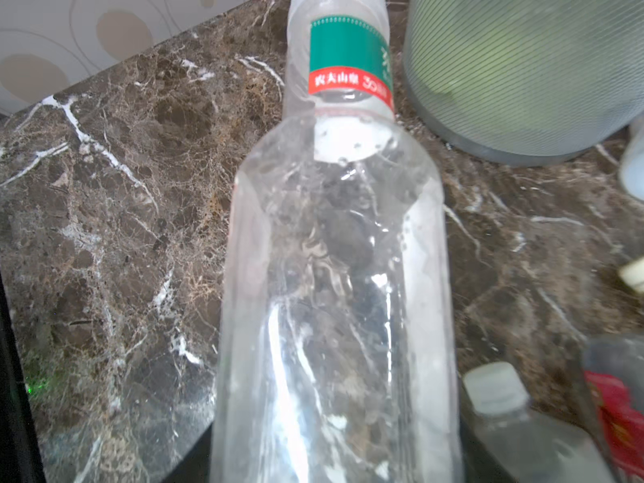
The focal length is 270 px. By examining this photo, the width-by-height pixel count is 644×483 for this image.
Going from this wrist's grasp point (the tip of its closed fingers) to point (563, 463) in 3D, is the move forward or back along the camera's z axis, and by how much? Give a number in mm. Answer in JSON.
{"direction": "forward", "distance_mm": 28}

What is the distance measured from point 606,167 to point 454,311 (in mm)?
194

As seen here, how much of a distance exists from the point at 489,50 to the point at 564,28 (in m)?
0.04

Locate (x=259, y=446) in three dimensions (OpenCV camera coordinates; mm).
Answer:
(-13, 41, 59)

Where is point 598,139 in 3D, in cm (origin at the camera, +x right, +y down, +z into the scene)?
(23.2, -8.0, 21.0)

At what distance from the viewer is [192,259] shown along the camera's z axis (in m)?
0.23

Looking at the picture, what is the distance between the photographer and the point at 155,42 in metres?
0.37

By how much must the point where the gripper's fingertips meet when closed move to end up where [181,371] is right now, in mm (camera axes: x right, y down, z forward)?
(-107, 39, 111)

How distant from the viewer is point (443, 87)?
0.694 ft

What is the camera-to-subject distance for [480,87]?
187 millimetres

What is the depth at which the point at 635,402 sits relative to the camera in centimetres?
13.8

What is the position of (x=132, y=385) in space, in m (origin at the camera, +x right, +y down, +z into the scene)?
(-0.137, 0.098, 0.207)

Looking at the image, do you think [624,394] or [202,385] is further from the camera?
[202,385]

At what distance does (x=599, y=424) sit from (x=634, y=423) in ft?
0.11

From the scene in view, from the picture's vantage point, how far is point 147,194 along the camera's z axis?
0.26m

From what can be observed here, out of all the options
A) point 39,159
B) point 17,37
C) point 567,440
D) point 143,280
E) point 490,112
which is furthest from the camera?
point 17,37

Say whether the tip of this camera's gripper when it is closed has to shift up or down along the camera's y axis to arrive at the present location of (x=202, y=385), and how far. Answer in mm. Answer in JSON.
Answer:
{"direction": "down", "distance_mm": 48}

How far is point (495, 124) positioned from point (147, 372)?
12.48 inches

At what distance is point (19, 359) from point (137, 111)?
0.22 m

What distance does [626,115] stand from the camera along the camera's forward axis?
187mm

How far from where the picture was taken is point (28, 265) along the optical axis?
0.24 m

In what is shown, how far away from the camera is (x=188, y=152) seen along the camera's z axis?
0.877 feet

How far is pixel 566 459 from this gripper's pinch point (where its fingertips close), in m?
0.13

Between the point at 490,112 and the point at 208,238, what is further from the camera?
the point at 208,238

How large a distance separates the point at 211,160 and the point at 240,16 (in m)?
0.19

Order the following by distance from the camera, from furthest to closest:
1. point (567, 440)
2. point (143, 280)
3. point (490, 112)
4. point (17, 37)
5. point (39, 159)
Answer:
point (17, 37) > point (39, 159) > point (143, 280) > point (490, 112) > point (567, 440)

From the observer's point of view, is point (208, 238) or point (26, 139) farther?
point (26, 139)
